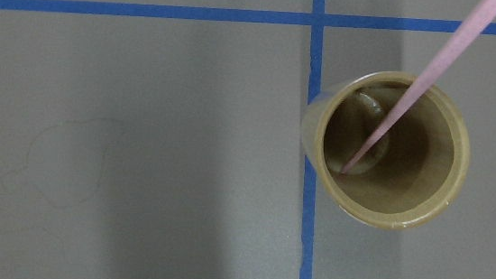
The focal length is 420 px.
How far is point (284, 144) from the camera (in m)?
0.343
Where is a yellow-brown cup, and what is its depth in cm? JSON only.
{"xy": [411, 173], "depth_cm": 27.0}
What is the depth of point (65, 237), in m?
0.336
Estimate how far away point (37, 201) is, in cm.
33.5
